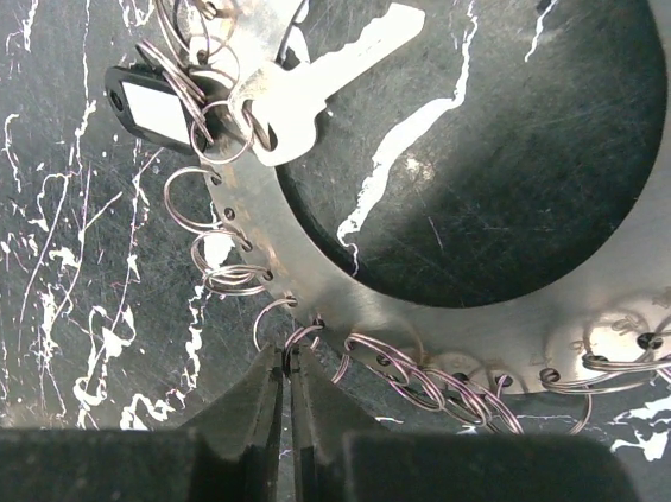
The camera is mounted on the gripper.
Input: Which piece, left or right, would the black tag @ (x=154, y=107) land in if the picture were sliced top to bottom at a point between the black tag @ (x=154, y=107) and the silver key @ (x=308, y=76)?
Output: Left
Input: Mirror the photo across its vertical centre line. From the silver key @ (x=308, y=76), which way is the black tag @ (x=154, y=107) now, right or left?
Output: Right
